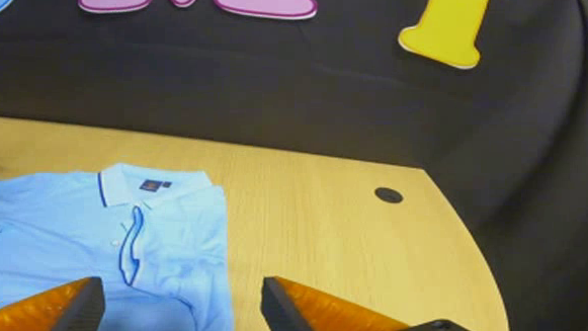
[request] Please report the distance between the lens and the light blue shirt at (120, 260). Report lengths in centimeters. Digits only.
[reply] 29.3
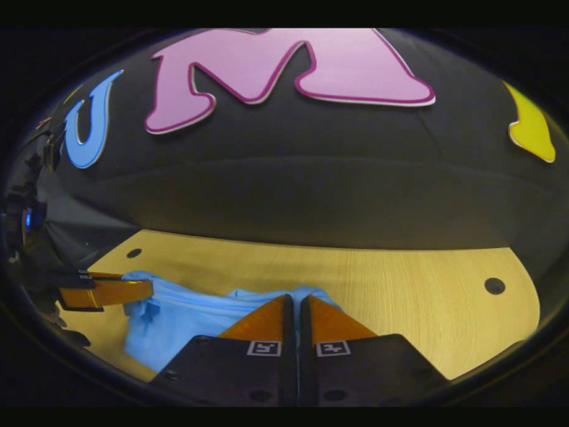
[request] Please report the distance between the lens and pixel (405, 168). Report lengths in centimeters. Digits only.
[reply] 18.2
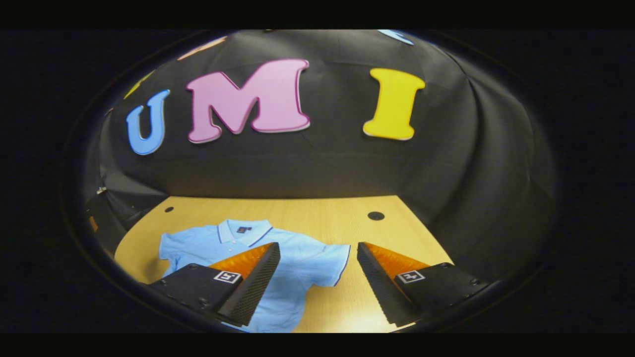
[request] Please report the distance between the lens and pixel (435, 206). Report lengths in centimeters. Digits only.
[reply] 53.4
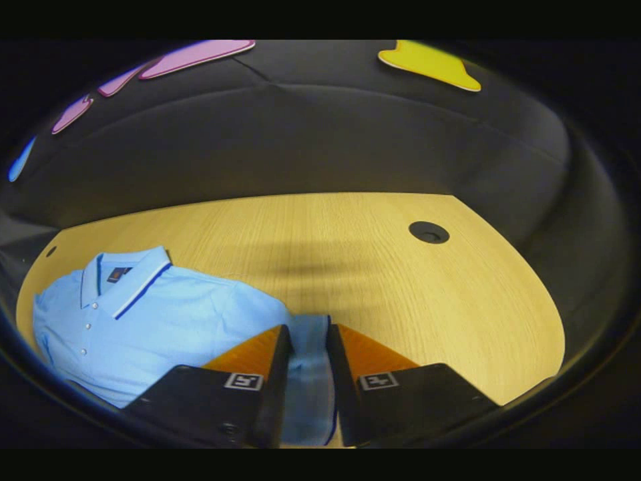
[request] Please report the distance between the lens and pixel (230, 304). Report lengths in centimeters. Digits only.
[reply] 15.0
